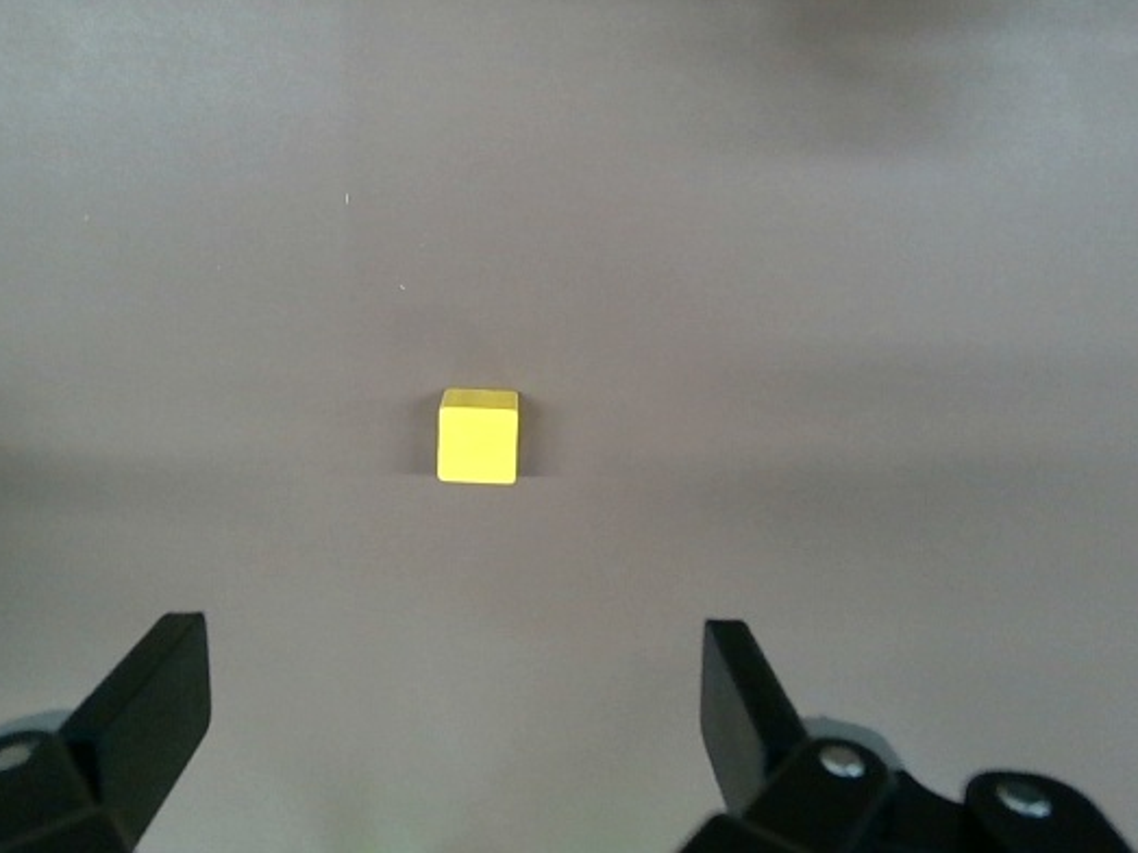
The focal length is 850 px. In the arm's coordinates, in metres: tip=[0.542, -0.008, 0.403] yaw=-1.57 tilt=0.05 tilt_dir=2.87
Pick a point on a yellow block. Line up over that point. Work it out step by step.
Yellow block: at (477, 429)
Where the gripper would land: (505, 322)
Offset right in the image ≈ -0.017 m
Offset up in the image ≈ -0.060 m
Image right, in the arm's axes = (cos(yaw), sin(yaw)) = (cos(-1.57), sin(-1.57)) = (0.001, -1.000)
Image up, in the arm's axes = (-sin(yaw), cos(yaw)) = (1.000, 0.001)
Move = offset right * image right + offset up * image up = -0.017 * (0.001, -1.000) + (-0.060) * (1.000, 0.001) = (-0.060, 0.017) m
Target = tip + move = (0.542, -0.008) + (-0.060, 0.017) = (0.482, 0.009) m
Length of the move = sqrt((-0.060)^2 + 0.017^2) = 0.062 m
Lined up before the move (within 0.02 m)? 0.062 >= 0.02, so no
